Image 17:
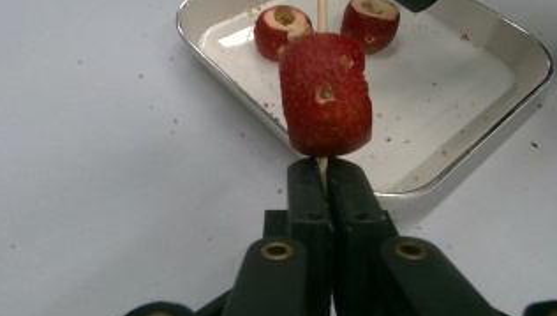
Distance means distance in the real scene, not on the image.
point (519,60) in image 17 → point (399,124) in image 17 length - 3 inches
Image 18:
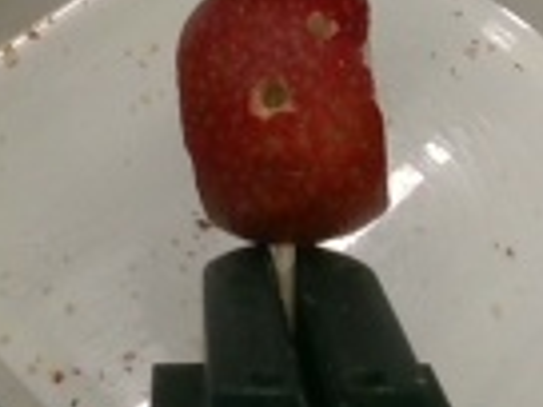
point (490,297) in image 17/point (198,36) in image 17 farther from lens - point (198,36) in image 17
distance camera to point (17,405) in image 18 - 5 inches
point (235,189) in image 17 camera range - 6 inches
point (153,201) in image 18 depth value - 7 inches
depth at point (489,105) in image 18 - 7 inches
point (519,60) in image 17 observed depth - 8 inches
